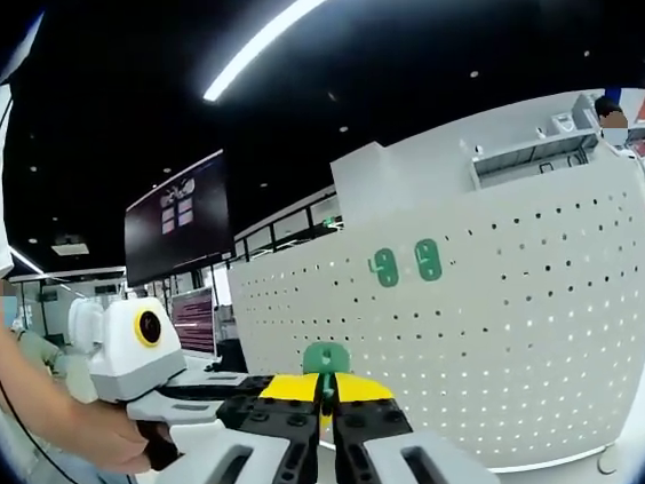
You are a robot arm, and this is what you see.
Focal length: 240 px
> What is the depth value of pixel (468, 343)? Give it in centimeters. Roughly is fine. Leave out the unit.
21
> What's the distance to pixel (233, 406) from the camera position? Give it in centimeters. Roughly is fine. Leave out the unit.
10
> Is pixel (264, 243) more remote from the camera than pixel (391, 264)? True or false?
true
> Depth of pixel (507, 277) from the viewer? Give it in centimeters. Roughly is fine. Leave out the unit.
19
